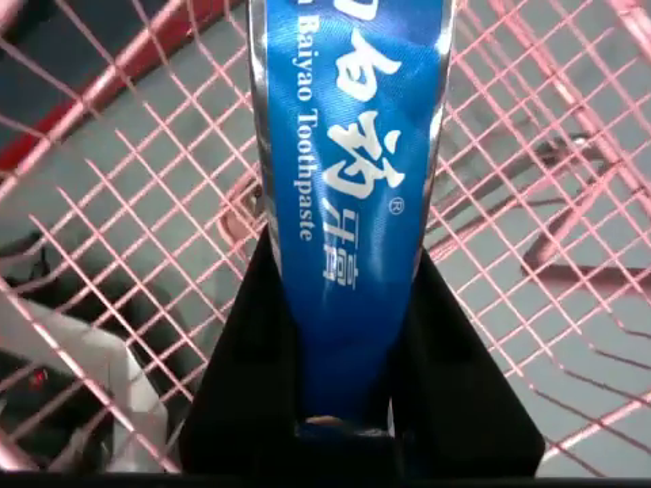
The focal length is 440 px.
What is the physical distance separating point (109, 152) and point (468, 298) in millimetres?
775

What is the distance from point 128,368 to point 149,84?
534mm

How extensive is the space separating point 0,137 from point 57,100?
0.142m

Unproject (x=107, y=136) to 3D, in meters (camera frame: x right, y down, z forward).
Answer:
(-0.437, -0.215, 0.868)

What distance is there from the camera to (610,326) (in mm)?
912

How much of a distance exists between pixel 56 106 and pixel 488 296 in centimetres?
87.6

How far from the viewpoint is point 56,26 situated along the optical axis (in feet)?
2.417

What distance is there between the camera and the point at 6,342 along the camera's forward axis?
26.86 inches

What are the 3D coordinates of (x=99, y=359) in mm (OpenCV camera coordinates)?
(-358, 184, 683)

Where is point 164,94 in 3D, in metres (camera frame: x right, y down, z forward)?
(-0.317, -0.292, 0.858)

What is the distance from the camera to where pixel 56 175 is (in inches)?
34.92

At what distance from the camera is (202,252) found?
2.933 feet

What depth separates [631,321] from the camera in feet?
2.989

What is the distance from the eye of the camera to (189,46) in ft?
2.746

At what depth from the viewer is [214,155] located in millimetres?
863

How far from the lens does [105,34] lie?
0.724 m
